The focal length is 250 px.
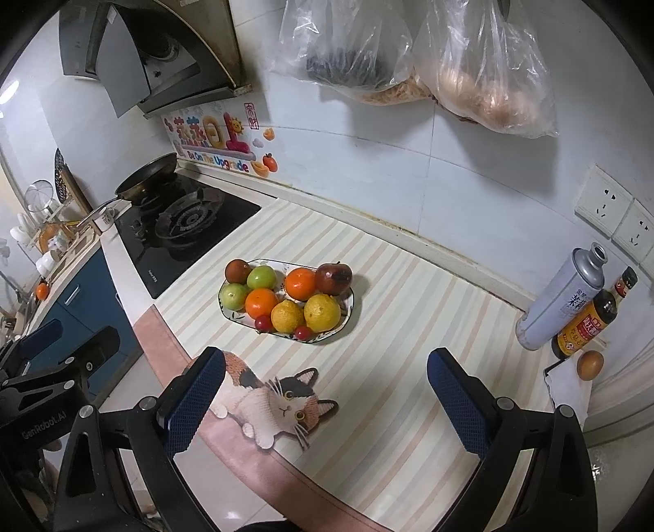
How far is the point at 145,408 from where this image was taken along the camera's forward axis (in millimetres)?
65

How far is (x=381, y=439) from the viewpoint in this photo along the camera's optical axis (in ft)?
1.076

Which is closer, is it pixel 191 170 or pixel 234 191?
pixel 234 191

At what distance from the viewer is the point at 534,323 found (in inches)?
13.14

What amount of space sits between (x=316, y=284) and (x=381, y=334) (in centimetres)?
14.9

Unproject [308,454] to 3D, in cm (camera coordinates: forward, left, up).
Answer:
(32.3, 2.6, -27.3)

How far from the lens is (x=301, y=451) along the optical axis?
327 mm

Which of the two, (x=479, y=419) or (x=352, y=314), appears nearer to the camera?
(x=479, y=419)

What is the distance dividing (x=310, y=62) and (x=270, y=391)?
505 mm

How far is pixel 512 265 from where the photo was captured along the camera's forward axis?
39.4 cm

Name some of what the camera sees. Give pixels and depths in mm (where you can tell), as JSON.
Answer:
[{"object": "egg", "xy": [590, 365]}, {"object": "spray can", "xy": [562, 297]}, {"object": "oval patterned plate", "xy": [350, 302], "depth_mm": 459}, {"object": "sauce bottle", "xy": [592, 319]}, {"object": "dark red apple", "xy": [333, 279], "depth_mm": 426}, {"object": "cat-shaped mat", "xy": [268, 399], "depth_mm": 386}]

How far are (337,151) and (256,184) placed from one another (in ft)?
1.211

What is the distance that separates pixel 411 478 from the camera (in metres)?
0.279

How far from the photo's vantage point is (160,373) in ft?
1.386

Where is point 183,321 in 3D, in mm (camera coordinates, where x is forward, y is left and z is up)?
(499, 319, -96)

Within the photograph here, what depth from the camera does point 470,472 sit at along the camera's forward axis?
0.263 metres

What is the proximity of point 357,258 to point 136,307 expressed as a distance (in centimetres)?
59.1

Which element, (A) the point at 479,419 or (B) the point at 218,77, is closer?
(A) the point at 479,419
